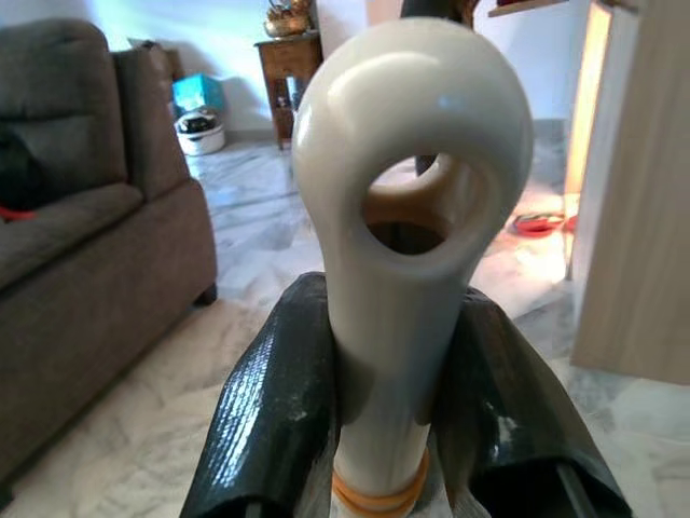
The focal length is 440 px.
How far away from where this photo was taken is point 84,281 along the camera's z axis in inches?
39.73

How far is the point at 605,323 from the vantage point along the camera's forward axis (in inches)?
39.25

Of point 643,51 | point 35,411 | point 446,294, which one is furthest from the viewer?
point 35,411

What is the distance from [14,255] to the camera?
87.4cm

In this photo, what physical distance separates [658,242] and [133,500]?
4.052 feet

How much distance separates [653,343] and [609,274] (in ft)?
0.673

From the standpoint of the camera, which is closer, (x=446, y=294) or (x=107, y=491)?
(x=446, y=294)

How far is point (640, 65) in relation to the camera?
75.9 cm

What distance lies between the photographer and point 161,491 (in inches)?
37.90

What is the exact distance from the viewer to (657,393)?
99.8 cm

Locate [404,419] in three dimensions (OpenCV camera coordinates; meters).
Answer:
(0.010, 0.030, 0.079)

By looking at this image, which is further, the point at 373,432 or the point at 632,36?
the point at 632,36

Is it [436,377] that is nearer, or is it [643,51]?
[436,377]

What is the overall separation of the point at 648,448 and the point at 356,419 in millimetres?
1093

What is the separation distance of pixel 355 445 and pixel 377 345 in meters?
0.031

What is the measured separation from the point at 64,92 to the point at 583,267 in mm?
1318

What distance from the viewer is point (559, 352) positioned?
1.157m

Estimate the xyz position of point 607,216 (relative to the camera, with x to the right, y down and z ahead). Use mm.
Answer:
(530, -81, 886)

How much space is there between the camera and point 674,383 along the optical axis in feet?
3.312

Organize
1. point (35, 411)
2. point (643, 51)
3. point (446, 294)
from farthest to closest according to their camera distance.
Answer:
point (35, 411), point (643, 51), point (446, 294)

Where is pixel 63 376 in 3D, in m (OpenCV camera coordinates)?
(-0.654, 0.276, 0.998)

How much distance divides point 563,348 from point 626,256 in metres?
0.360

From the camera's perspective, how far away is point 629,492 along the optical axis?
0.847m
